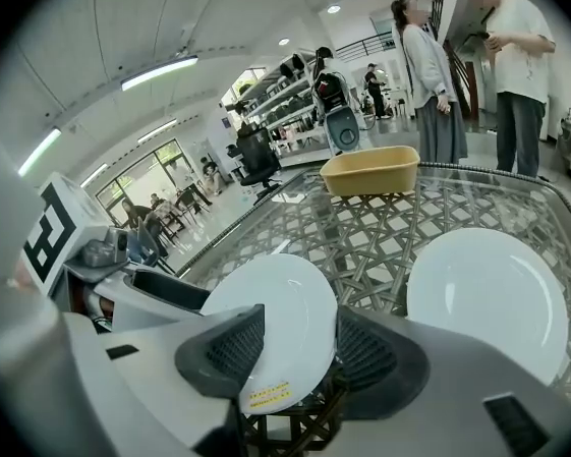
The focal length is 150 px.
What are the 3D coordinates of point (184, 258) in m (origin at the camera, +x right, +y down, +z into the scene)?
(-1.602, 0.458, 2.197)

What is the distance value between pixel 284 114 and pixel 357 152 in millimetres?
2772

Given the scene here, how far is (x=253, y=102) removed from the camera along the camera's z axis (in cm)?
254.0

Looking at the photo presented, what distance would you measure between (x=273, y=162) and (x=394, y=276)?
2.077 meters

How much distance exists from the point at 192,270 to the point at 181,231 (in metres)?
3.677

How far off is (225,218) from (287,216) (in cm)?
253.8

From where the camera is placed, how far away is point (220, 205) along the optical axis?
3.376 m

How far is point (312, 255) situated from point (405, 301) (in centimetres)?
12.0

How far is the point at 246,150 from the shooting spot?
82.26 inches

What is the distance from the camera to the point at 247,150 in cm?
208.7

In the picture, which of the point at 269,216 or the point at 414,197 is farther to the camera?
the point at 269,216

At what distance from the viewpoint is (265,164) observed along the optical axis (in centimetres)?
208.0

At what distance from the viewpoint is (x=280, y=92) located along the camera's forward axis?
2017 millimetres

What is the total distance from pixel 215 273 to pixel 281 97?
3.058m

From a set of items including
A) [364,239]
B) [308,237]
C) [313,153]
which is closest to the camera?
[364,239]

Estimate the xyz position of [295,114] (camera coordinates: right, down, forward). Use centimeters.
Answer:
(13.9, -186.5, 217.8)

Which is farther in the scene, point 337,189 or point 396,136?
point 396,136

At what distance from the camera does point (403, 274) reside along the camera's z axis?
0.124m

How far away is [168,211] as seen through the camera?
287.3 centimetres

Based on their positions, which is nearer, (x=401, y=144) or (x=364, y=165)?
(x=364, y=165)

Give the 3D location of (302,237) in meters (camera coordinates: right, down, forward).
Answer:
(0.027, 0.014, 0.236)

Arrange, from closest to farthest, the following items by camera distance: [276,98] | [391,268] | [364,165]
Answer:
[391,268] < [364,165] < [276,98]

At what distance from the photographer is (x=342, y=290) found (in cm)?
14.4
